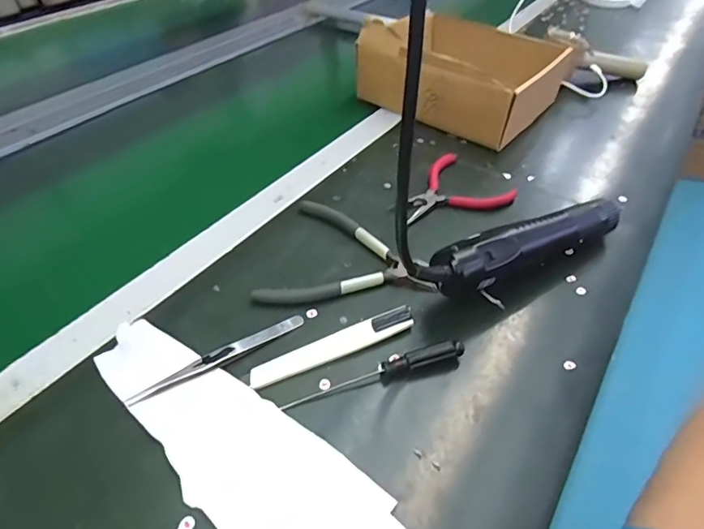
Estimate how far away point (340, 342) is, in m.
0.340
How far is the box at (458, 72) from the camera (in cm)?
61.1
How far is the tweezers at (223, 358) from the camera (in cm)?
33.4
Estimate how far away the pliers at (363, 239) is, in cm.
42.3
